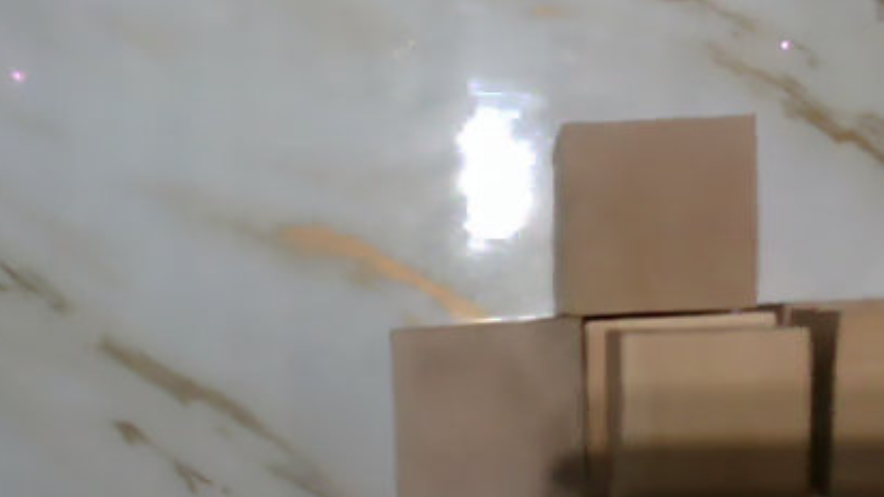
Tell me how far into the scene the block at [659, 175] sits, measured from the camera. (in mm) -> It's roughly 290 millimetres from the lens.
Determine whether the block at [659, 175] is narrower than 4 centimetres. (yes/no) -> no
